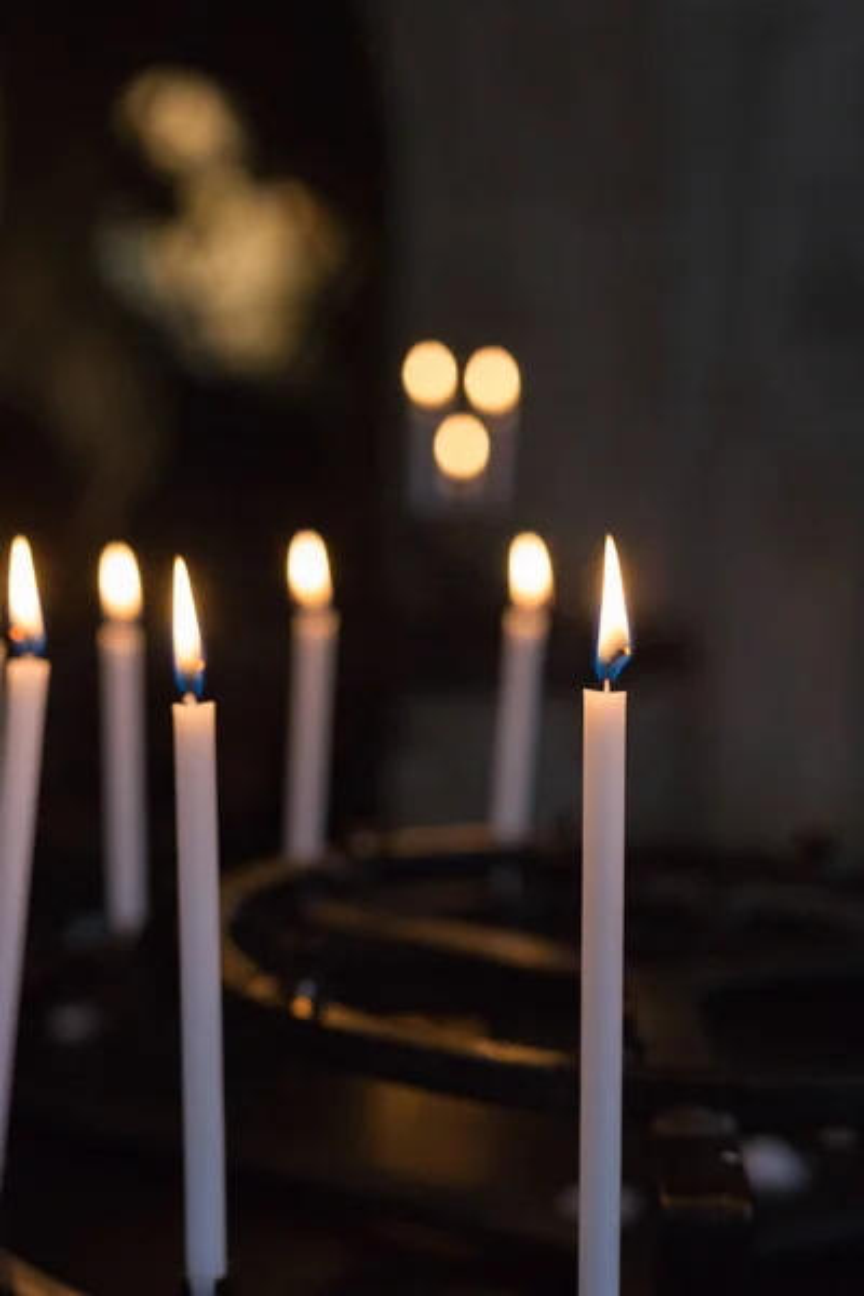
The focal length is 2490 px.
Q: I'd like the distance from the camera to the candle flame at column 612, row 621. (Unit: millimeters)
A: Approximately 760 mm.
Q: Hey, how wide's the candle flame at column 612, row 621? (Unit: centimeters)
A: Around 0.8 cm, I'd say.
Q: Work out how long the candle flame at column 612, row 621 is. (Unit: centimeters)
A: I'd put the candle flame at column 612, row 621 at 4.4 cm.
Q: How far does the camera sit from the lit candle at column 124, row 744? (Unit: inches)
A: It's roughly 41.8 in from the lens.
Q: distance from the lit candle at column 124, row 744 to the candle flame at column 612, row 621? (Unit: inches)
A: Close to 14.1 in.
